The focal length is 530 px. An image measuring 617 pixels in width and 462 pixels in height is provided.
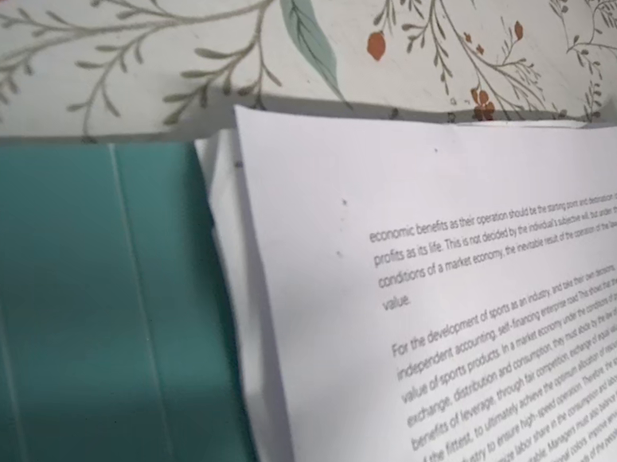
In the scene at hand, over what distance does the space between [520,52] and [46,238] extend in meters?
0.18

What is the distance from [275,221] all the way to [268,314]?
0.065 feet

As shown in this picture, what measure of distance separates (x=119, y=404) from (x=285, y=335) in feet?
0.10

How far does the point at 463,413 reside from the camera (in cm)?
14.5

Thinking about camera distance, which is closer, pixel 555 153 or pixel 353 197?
pixel 353 197

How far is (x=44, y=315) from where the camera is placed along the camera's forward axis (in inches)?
4.29

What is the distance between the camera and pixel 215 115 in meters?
0.14

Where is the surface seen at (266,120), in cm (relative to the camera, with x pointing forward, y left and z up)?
(13.3, 0.8, 2.4)

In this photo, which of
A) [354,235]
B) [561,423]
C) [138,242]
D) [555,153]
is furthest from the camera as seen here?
[555,153]

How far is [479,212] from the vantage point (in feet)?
0.55

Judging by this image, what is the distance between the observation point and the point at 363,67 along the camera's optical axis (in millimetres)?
162

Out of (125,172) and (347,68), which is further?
(347,68)

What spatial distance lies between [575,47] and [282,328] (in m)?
0.20

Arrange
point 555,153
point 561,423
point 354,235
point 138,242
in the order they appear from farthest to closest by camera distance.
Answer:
1. point 555,153
2. point 561,423
3. point 354,235
4. point 138,242

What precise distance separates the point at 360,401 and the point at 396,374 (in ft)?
0.04

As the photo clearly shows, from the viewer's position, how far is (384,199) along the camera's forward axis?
148 mm

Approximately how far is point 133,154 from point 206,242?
0.02m

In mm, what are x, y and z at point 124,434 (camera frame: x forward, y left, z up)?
(109, 30, -34)

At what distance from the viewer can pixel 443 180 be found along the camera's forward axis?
162 mm

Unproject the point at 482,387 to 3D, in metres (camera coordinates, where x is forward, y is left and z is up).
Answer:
(0.151, -0.051, -0.043)

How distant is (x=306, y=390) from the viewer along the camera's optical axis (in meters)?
0.12

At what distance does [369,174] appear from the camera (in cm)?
14.7

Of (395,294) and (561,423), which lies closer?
(395,294)
